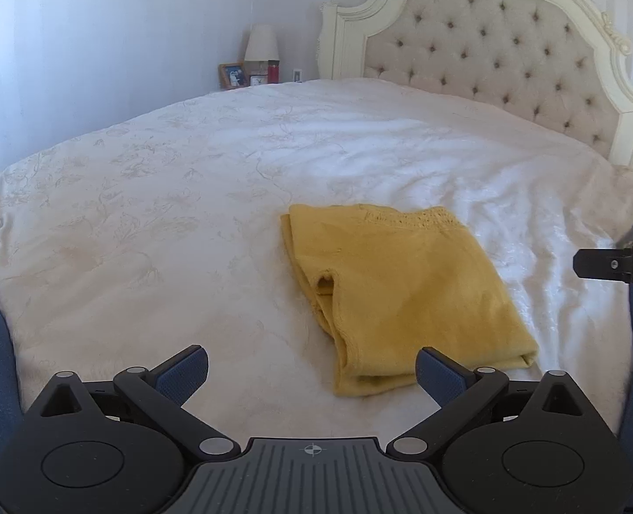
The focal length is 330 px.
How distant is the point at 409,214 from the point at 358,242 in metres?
0.101

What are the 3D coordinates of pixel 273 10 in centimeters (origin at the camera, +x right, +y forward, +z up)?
(-24.1, 149.5, 144.3)

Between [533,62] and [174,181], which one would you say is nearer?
[174,181]

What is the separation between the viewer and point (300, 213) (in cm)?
37.5

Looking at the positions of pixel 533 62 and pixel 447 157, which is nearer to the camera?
pixel 447 157

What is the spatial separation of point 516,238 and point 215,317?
400 mm

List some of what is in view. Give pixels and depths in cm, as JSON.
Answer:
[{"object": "bed", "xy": [139, 254], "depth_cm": 29.9}]

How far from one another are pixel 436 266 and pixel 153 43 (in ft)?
5.213

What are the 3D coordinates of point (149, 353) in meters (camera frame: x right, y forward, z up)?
(-0.126, 0.215, -0.071)

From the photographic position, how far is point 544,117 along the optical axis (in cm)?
108.6

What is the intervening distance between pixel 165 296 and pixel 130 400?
20.5 cm

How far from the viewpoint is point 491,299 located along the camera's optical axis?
27.9cm

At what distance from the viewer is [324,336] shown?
264mm

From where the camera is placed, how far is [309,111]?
76.9cm

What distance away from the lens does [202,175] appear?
46.1 cm

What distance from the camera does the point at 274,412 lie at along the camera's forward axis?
0.676 feet

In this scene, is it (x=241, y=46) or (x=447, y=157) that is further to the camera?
(x=241, y=46)

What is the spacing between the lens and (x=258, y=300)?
0.285 metres
